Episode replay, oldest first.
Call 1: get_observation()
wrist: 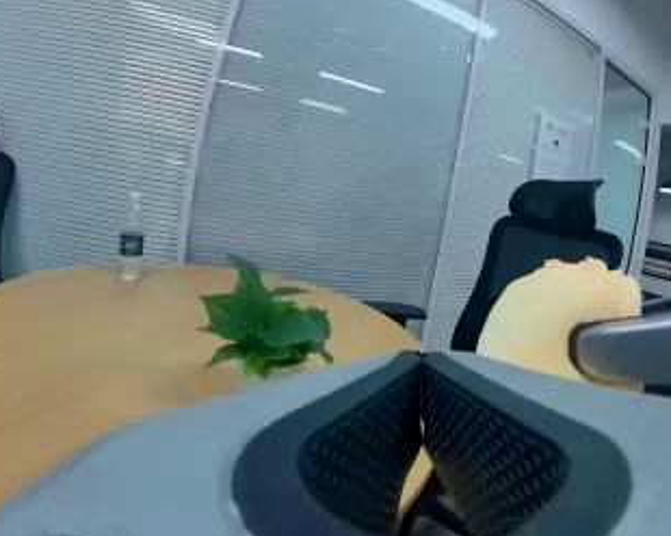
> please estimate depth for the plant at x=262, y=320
0.46 meters.
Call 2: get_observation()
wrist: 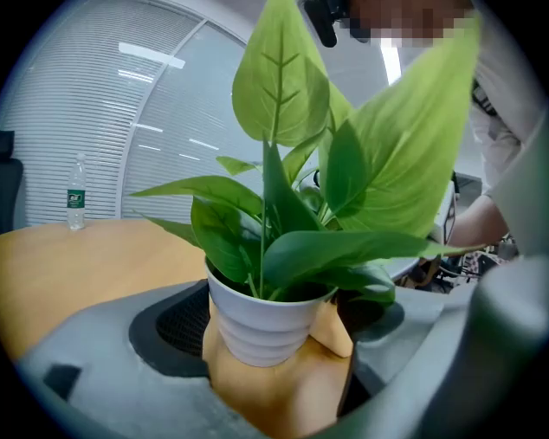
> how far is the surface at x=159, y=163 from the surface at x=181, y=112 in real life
0.35 meters.
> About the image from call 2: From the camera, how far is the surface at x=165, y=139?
0.55 meters.
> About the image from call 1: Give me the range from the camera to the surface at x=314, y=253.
1.36 meters.
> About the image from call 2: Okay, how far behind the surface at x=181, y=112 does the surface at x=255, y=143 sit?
0.45 meters.
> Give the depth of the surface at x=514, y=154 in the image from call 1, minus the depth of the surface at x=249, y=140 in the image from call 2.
0.50 meters.
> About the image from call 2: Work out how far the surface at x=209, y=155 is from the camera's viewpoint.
0.77 meters.
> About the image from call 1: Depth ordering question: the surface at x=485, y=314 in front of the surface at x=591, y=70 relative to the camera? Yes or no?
Yes.
